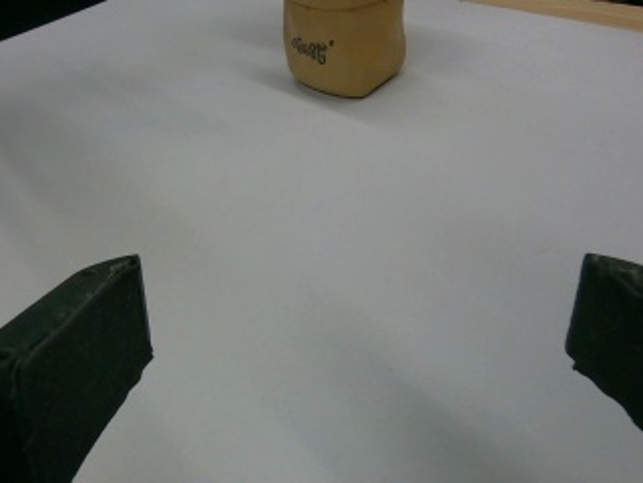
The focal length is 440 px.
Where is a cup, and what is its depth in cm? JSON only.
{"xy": [344, 45], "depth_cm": 26.3}
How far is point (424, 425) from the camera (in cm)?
14.3
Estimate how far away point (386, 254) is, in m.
0.196
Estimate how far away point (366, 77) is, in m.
0.279
